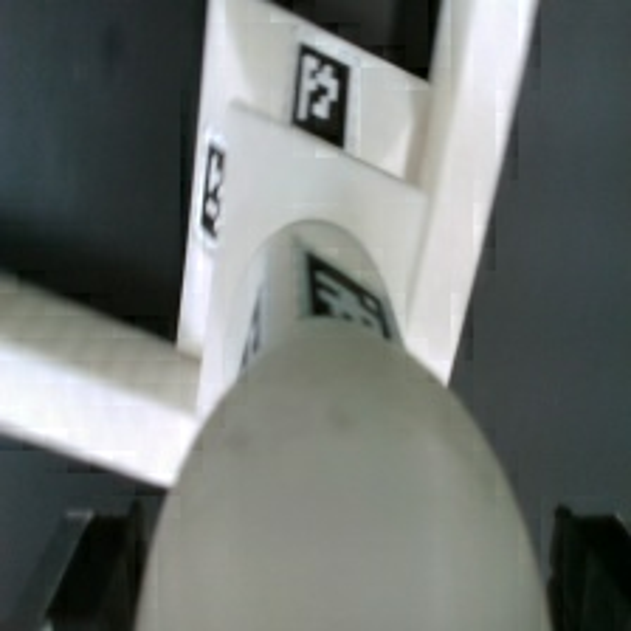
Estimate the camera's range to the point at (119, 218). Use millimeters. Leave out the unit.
180

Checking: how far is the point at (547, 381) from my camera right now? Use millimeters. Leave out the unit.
214

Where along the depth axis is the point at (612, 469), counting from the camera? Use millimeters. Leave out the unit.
228

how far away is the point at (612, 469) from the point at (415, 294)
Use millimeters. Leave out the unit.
139

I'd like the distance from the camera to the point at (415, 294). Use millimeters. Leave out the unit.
166

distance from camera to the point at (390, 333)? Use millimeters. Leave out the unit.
97

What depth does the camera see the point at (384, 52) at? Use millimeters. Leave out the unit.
176

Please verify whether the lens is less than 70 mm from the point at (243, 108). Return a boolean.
False

